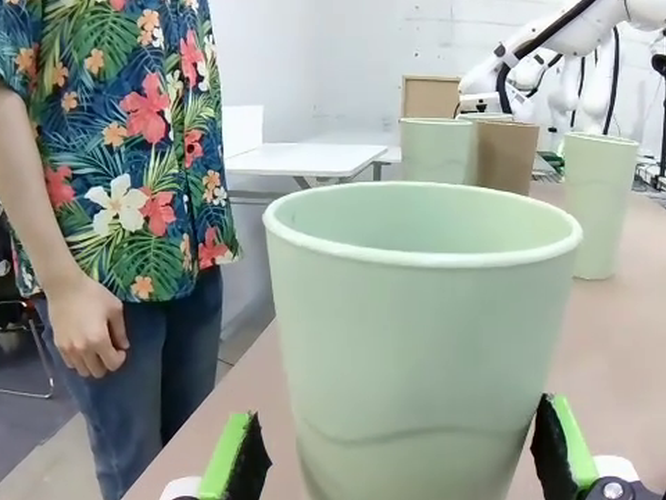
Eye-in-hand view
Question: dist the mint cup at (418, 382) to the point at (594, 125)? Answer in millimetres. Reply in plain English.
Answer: Close to 2200 millimeters.

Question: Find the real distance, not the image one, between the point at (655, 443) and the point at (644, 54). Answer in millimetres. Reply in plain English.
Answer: I get 3440 millimeters.

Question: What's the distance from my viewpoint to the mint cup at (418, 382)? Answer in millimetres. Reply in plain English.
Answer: It's 99 millimeters away.

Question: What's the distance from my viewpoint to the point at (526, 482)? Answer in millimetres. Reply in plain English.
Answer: That's 238 millimeters.

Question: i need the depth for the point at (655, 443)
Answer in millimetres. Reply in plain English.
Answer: I'd say 253 millimeters.

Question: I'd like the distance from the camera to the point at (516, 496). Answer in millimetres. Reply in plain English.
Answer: Roughly 230 millimeters from the viewpoint.

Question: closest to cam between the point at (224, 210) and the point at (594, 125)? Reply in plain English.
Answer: The point at (224, 210) is closer to the camera.

